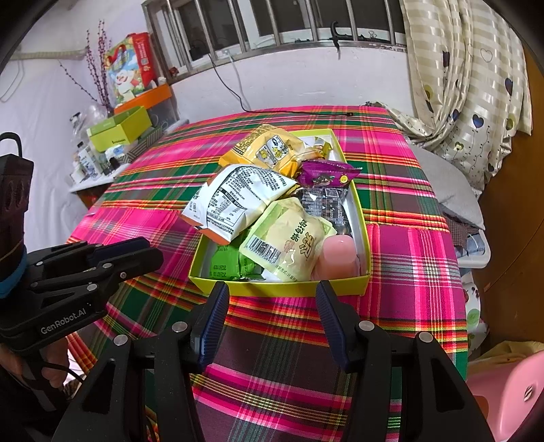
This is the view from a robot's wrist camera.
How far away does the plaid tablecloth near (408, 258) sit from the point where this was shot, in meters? 0.172 m
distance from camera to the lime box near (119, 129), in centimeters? 53.4 cm
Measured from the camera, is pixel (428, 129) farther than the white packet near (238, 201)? yes
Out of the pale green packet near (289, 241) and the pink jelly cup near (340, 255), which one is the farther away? the pale green packet
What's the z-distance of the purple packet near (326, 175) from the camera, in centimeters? 20.7 cm
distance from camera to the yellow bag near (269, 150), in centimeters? 22.5 cm
